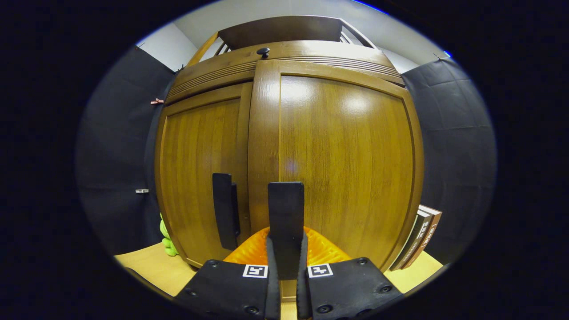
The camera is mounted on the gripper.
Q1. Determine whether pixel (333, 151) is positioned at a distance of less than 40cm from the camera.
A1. yes

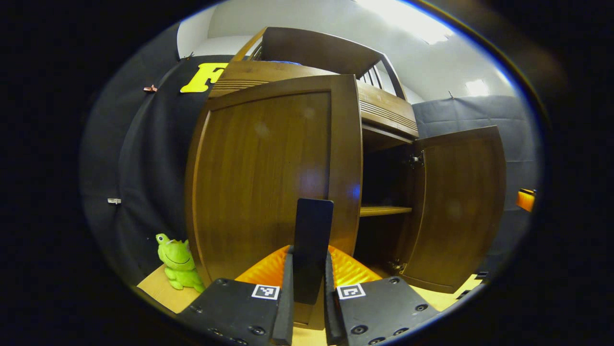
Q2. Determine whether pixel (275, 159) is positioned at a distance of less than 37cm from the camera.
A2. yes

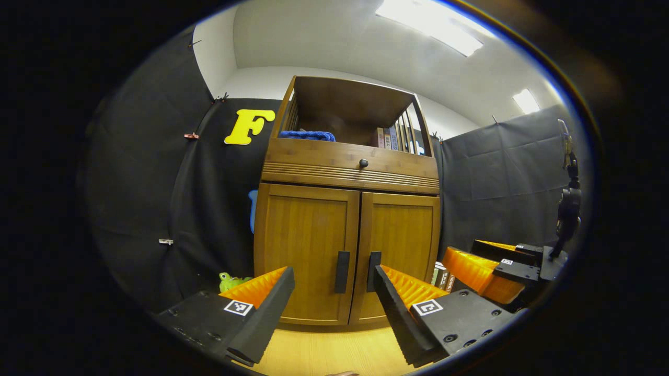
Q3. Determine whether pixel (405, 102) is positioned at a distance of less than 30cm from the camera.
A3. no

